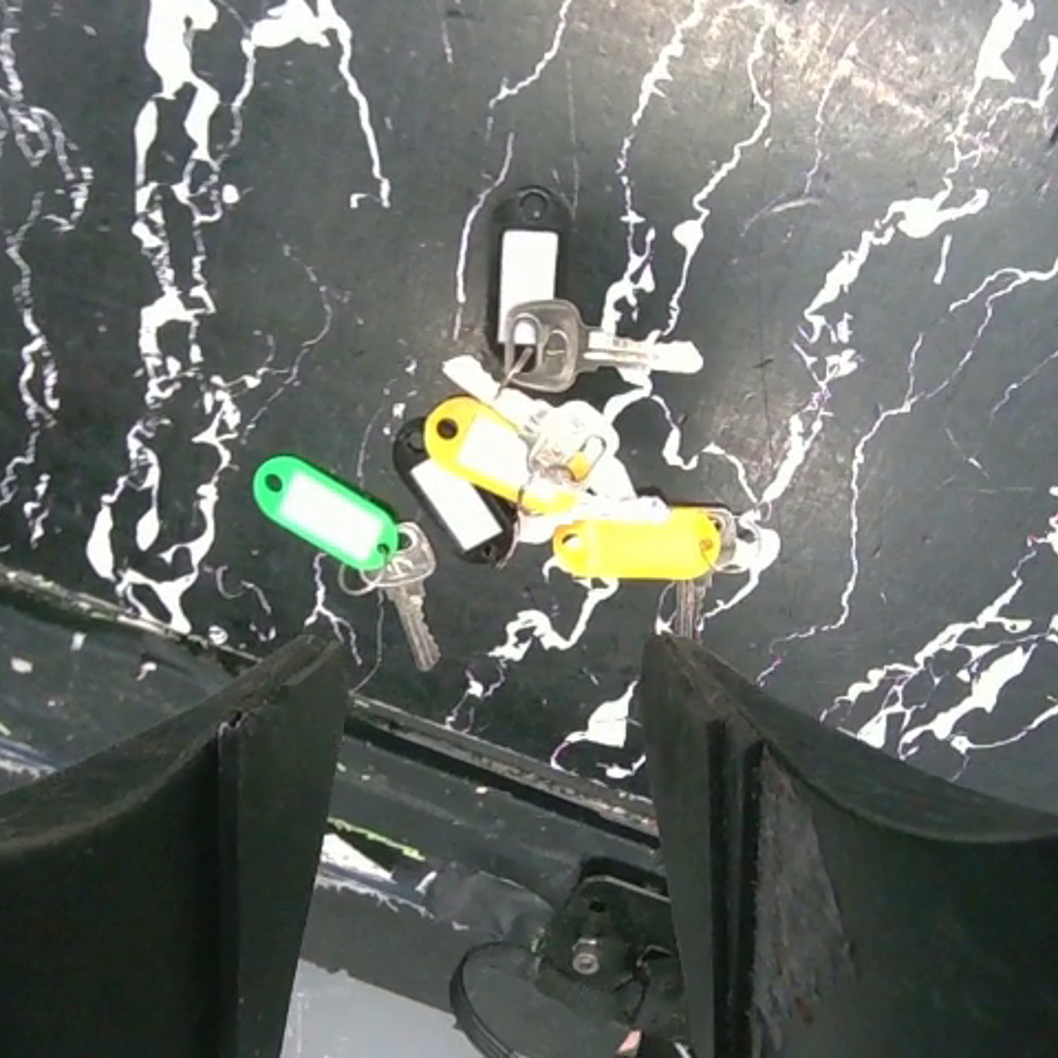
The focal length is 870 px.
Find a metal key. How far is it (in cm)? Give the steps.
Position in the image: (565, 347)
Endpoints: (508, 346), (693, 346)
Span in the image = 693 - 508 = 185 px
Actual span ≈ 5.0 cm
Distance = focal length * actual span / span in the image = 870 * 5.0 / 185 = 23.5 cm
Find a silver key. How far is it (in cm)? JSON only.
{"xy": [404, 574], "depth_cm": 27.2}
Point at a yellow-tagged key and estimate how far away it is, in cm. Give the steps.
Position in the image: (677, 549)
Endpoints: (554, 544), (719, 544)
Span in the image = 719 - 554 = 165 px
Actual span ≈ 4.8 cm
Distance = focal length * actual span / span in the image = 870 * 4.8 / 165 = 25.3 cm
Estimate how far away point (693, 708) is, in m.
0.12
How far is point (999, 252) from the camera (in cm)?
21.3
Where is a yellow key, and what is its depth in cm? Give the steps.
Position in the image: (472, 441)
Endpoints: (430, 415), (575, 502)
Span in the image = sqrt((575 - 430)^2 + (502 - 415)^2) = 169 px
Actual span ≈ 4.8 cm
Distance = focal length * actual span / span in the image = 870 * 4.8 / 169 = 24.7 cm
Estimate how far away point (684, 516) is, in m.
0.25
